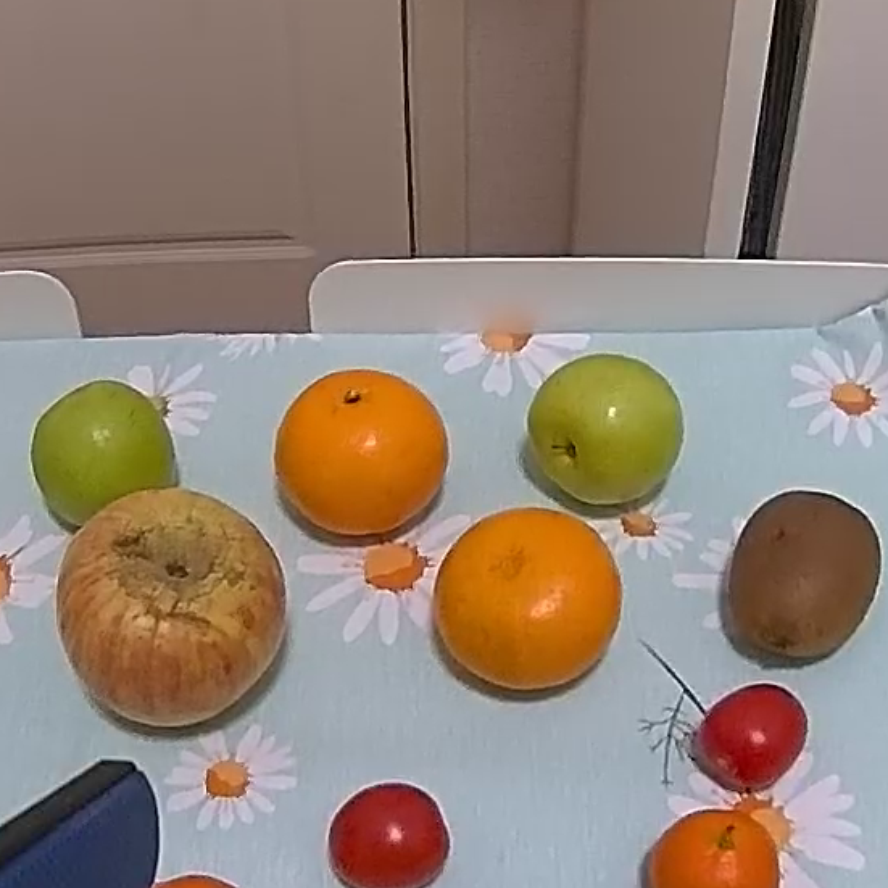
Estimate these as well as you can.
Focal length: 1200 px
Input: In the camera image, which way does the gripper travel when it goes straight from the large streaked apple at 171,605 over to the kiwi at 803,553: left or right?
Output: Right
Input: If the kiwi at 803,553 and the large streaked apple at 171,605 traded places in a tray, with the large streaked apple at 171,605 moving to where the kiwi at 803,553 is, which way in the image would the large streaked apple at 171,605 move, right or left?
Output: Right
